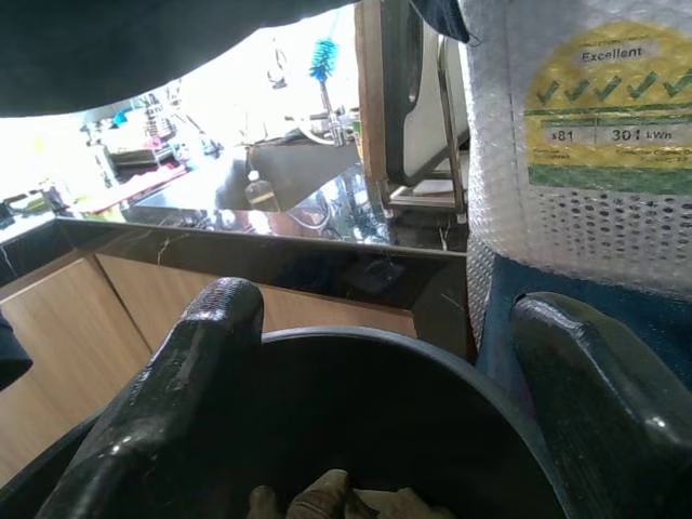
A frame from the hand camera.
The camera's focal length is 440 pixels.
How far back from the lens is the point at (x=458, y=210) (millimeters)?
Approx. 533 millimeters.

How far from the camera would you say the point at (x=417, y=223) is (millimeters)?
Approx. 543 millimeters.

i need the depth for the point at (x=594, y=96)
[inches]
Approx. 8.4 inches.

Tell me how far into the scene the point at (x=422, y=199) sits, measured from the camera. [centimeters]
Approx. 57.6 centimeters.

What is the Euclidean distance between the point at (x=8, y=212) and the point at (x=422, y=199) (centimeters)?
Approx. 125.0 centimeters.

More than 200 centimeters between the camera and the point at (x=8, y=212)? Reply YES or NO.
NO.

